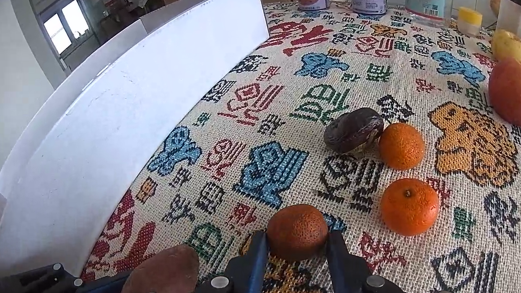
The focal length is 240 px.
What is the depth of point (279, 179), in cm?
16.2
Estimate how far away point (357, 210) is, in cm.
13.8
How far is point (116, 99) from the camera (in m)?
0.147
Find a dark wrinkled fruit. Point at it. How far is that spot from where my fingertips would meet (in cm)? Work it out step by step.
Where the fingertips would meet: at (297, 242), depth ≈ 12.9 cm
Dark wrinkled fruit: at (354, 130), depth ≈ 13.9 cm
Forward = object depth − fingertip depth = 13.9 − 12.9 = 1.0 cm
Right of the fingertips ≈ 3.5 cm
Down from the fingertips ≈ -6.5 cm
Straight-line distance = √(forward² + right² + down²) = √(1.0² + 3.5² + (-6.5)²) = 7.4 cm
